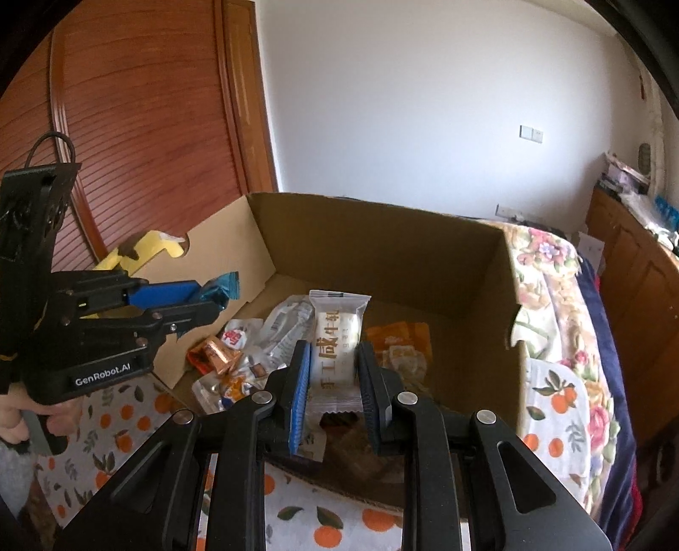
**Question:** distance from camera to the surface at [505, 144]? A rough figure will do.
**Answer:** Around 124 centimeters.

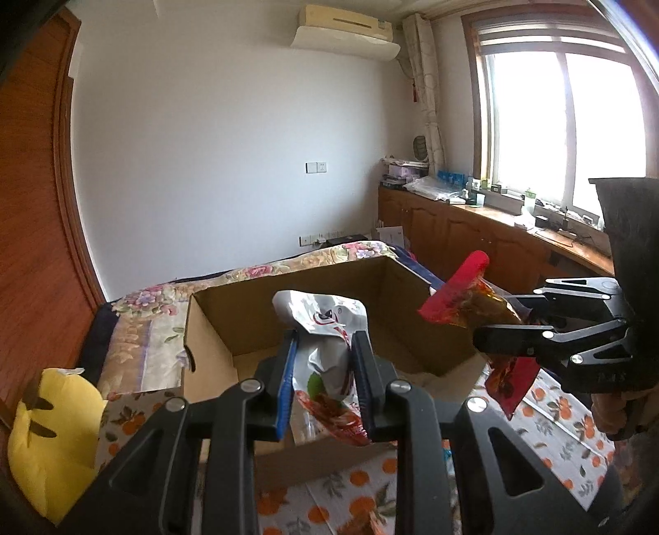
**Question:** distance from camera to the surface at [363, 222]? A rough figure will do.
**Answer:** Around 225 centimeters.

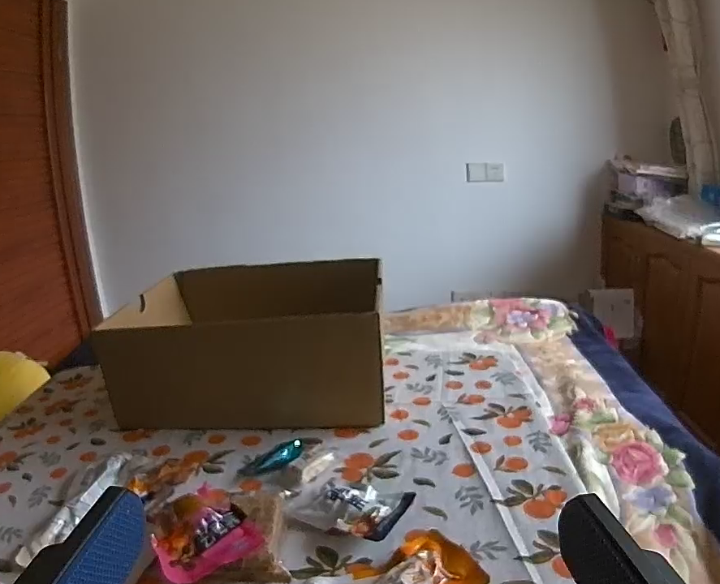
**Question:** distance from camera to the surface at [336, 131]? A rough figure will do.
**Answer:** Around 215 centimeters.

